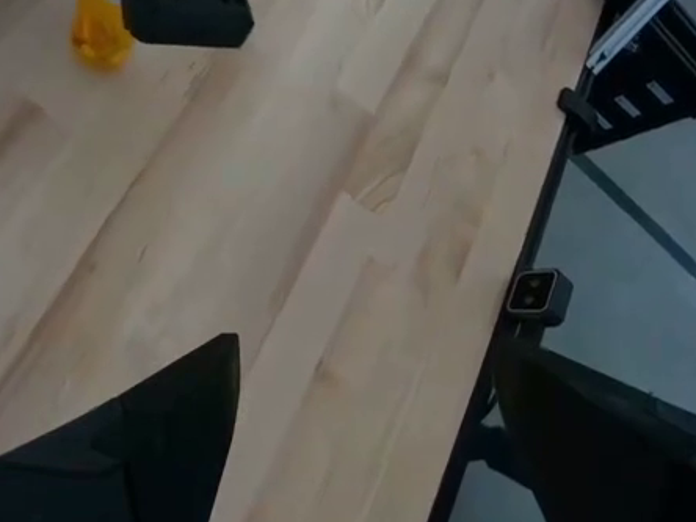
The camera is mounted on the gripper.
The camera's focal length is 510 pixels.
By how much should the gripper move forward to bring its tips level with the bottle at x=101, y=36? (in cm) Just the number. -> 26.6
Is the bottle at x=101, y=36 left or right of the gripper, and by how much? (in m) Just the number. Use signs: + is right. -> -0.159
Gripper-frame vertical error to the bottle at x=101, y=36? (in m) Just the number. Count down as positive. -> -0.087
